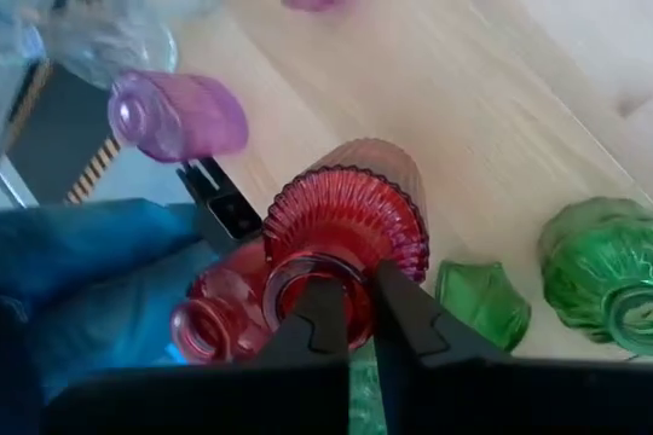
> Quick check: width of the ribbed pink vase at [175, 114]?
9.1 cm
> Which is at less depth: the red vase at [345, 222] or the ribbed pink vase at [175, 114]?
The red vase
